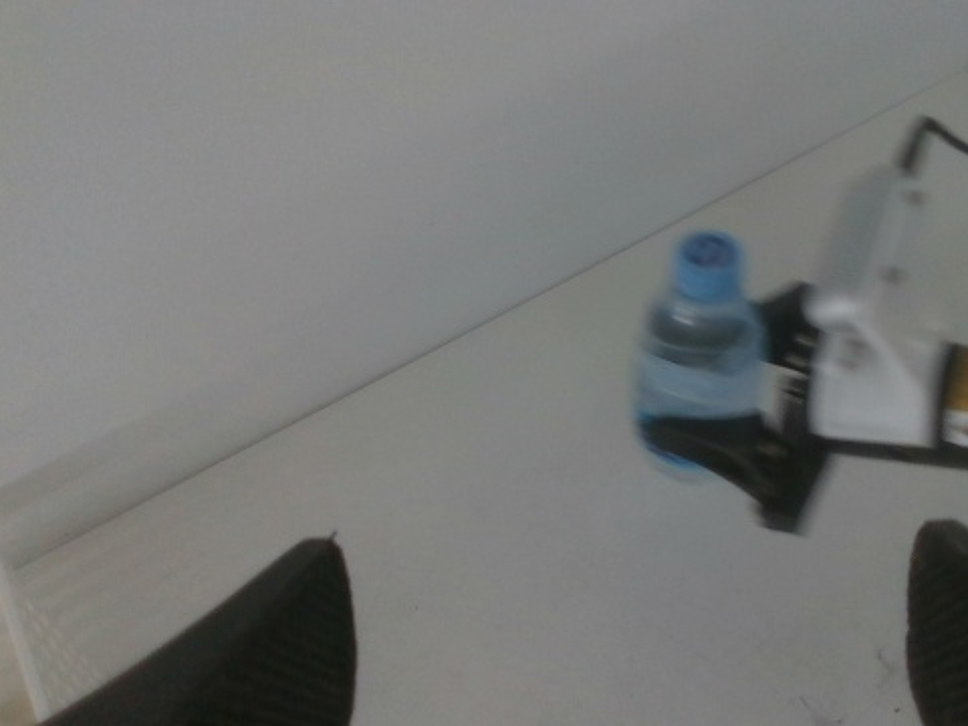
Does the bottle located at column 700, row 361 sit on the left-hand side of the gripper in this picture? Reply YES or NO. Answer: NO
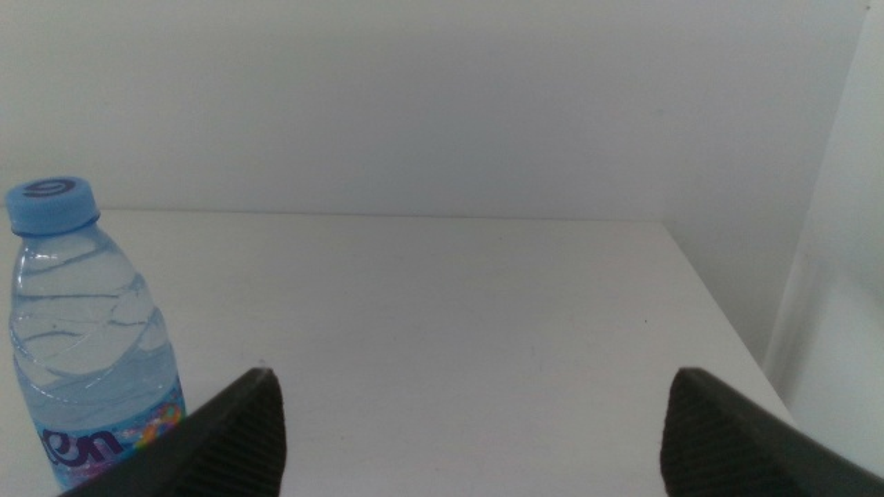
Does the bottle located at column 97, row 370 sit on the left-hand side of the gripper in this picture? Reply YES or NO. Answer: YES
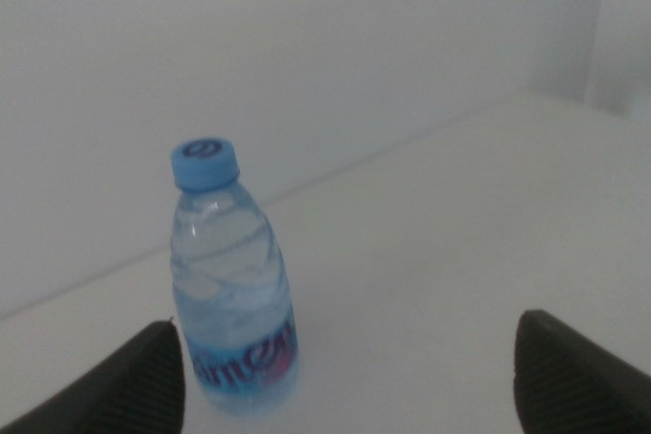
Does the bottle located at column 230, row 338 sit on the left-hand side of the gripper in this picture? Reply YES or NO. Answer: YES
